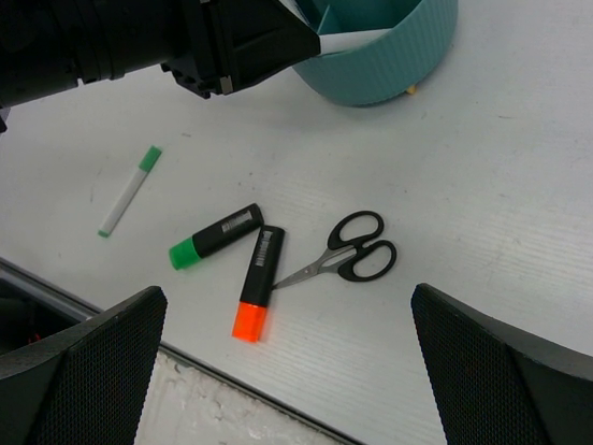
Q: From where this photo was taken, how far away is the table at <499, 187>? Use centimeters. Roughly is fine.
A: 32 cm
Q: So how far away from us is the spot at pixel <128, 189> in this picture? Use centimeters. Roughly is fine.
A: 49 cm
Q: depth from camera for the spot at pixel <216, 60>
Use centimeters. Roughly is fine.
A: 23 cm
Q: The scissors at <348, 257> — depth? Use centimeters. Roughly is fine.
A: 35 cm
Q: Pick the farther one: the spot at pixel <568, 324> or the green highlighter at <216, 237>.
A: the green highlighter at <216, 237>
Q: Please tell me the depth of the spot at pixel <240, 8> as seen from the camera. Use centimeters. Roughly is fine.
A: 24 cm
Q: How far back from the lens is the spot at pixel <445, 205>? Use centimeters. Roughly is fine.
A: 33 cm
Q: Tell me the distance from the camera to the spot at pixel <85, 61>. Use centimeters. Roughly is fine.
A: 20 cm
